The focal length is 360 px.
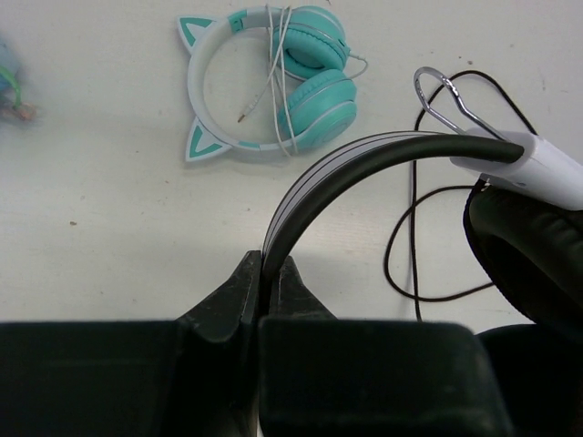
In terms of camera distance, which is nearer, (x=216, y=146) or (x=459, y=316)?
(x=216, y=146)

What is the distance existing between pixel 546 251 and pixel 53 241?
0.415 meters

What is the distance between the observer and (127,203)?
1.269 ft

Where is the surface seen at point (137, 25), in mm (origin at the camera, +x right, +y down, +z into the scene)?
(-173, -231, 416)

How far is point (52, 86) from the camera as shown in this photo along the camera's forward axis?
392 millimetres

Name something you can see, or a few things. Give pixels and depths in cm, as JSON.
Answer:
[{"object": "thin black headband", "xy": [365, 155], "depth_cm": 11.4}]

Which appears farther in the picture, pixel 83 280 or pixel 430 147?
pixel 83 280

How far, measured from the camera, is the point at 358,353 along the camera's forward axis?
0.107 ft

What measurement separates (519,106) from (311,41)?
314mm

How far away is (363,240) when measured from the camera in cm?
42.1

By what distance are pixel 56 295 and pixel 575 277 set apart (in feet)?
1.370

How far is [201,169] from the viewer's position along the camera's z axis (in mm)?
404

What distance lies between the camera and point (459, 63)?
1.558ft

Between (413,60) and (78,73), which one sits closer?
(78,73)

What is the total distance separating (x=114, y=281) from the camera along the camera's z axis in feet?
1.227

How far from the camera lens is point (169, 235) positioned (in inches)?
15.32

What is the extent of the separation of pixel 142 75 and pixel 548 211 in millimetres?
415

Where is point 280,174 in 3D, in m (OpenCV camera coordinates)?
(-0.005, -0.055, 0.417)
